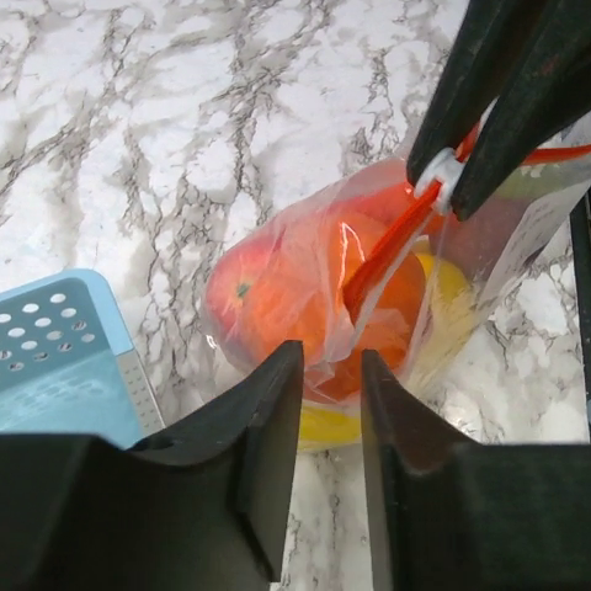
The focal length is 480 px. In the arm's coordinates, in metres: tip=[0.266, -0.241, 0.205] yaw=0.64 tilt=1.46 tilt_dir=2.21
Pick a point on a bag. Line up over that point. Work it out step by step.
Bag: at (395, 259)
Where the gripper would land: (322, 493)
Error right in the image ~ 0.017 m
Error up in the image ~ 0.015 m
Image right, in the arm's axes = (cos(yaw), sin(yaw)) = (cos(0.64), sin(0.64)) = (0.802, 0.597)
Image up, in the arm's axes = (-sin(yaw), cos(yaw)) = (-0.597, 0.802)
Move = error right * image right + error up * image up = 0.017 * (0.802, 0.597) + 0.015 * (-0.597, 0.802) = (0.005, 0.022) m
New position = tip + move = (0.266, -0.241) + (0.005, 0.022) = (0.271, -0.219) m
Length of the move = sqrt(0.005**2 + 0.022**2) = 0.023 m
Lined up before the move (within 0.02 m)? 0.023 >= 0.02, so no
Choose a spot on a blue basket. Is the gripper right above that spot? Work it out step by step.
Blue basket: at (44, 360)
Where the gripper would land: (322, 493)
Error right in the image ~ -0.184 m
Error up in the image ~ 0.074 m
Image right, in the arm's axes = (cos(yaw), sin(yaw)) = (cos(0.64), sin(0.64)) = (0.802, 0.597)
Image up, in the arm's axes = (-sin(yaw), cos(yaw)) = (-0.597, 0.802)
Move = error right * image right + error up * image up = -0.184 * (0.802, 0.597) + 0.074 * (-0.597, 0.802) = (-0.192, -0.050) m
New position = tip + move = (0.266, -0.241) + (-0.192, -0.050) = (0.074, -0.291) m
Length of the move = sqrt((-0.192)**2 + (-0.050)**2) = 0.198 m
Lined up (within 0.02 m)? 0.198 >= 0.02, so no
